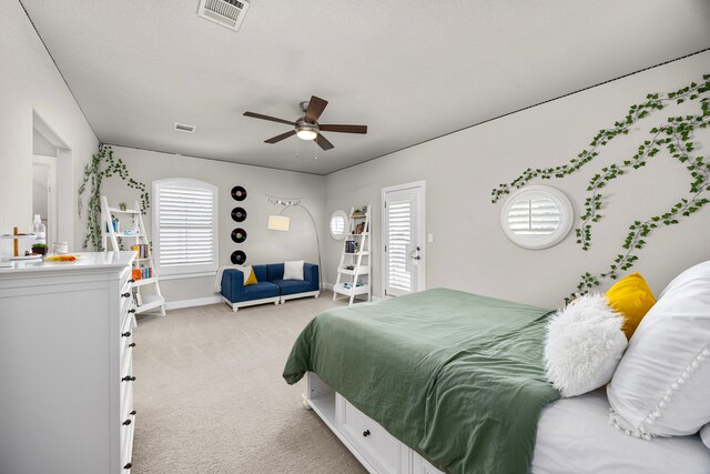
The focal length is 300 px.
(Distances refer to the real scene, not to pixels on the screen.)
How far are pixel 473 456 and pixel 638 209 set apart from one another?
270 cm

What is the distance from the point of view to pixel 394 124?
3742 millimetres

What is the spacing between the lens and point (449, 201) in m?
4.06

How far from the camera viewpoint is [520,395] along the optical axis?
1.05 metres

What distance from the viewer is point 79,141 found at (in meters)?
3.21

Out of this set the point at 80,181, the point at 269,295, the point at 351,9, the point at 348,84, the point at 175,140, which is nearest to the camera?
the point at 351,9

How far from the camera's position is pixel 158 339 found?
142 inches

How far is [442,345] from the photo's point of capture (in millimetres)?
1483

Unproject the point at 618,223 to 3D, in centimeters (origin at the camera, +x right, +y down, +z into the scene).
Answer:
(237, -12, 266)

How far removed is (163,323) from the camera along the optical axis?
4.19 metres

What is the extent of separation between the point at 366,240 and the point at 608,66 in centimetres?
390

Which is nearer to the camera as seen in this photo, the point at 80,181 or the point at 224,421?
the point at 224,421

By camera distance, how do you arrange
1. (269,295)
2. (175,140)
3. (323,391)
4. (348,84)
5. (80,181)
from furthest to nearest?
(269,295) > (175,140) > (80,181) > (348,84) > (323,391)

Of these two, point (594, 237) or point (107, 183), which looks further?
point (107, 183)

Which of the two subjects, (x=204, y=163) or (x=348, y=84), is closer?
(x=348, y=84)

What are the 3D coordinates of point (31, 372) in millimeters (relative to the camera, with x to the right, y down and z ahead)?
(-1359, 569, 1241)

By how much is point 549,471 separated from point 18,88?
10.5ft

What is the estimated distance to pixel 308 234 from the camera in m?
6.57

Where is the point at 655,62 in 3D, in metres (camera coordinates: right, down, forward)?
(2.45, -1.42, 2.41)

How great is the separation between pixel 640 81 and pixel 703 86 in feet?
1.29

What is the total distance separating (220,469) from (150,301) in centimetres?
361

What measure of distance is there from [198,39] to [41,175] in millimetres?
3878

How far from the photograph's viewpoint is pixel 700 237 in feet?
7.48
